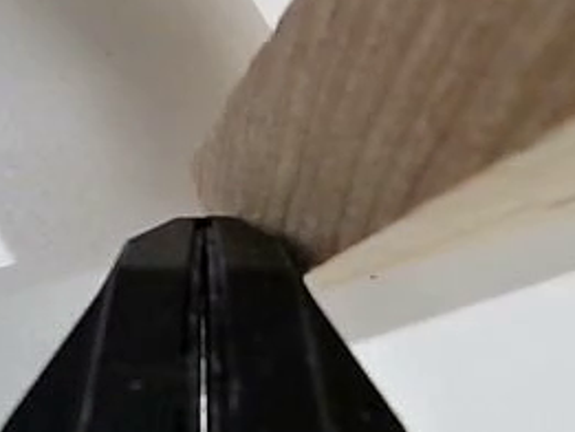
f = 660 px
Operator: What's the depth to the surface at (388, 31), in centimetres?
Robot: 6.5 cm
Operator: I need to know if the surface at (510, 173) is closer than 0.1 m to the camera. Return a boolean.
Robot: true
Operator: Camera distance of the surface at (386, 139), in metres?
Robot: 0.069 m
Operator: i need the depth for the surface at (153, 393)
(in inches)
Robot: 2.4 in
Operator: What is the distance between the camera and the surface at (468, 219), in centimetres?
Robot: 8.0 cm
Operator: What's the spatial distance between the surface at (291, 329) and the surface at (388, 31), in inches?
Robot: 1.2 in
